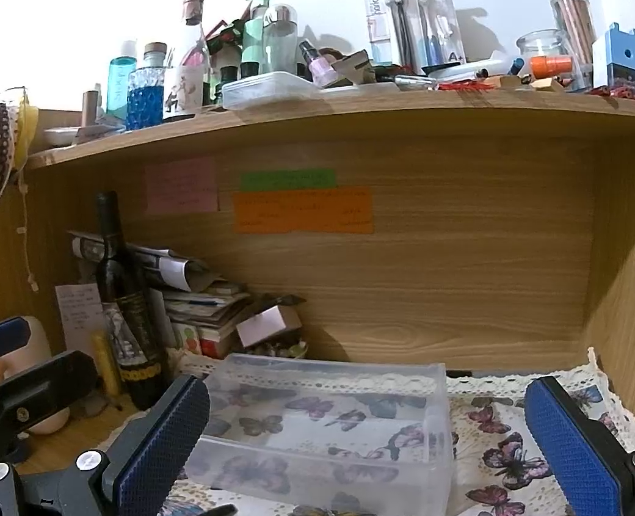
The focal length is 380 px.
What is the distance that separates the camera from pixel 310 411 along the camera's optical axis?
435mm

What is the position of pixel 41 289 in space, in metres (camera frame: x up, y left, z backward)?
(-0.040, 0.409, -0.444)

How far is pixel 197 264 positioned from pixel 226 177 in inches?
5.51

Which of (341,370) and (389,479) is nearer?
(389,479)

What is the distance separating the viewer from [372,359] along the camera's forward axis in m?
0.553

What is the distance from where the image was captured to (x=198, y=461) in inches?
11.92

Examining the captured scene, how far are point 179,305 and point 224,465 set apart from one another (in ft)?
0.817

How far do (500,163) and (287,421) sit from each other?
1.384 feet

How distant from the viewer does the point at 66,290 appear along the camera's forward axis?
0.472 meters

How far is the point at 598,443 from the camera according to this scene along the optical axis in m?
0.060

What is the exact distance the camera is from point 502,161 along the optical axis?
43.8 cm

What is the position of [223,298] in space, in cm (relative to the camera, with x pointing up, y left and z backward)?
(-5.3, 12.7, -49.2)

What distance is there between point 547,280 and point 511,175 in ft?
0.513

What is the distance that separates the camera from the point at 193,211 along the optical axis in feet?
1.908

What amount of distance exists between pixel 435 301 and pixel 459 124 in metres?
0.259

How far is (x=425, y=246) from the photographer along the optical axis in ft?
1.625

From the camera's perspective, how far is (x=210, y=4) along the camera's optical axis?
518 millimetres

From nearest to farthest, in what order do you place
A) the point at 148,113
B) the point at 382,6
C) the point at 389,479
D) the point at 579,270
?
the point at 389,479, the point at 148,113, the point at 382,6, the point at 579,270

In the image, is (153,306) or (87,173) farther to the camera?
(87,173)

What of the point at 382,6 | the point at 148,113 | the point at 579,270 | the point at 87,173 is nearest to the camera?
the point at 148,113

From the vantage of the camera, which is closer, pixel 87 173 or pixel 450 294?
pixel 450 294

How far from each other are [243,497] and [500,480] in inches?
9.60

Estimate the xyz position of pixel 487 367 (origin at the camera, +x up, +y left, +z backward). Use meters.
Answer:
(-0.163, -0.251, -0.504)
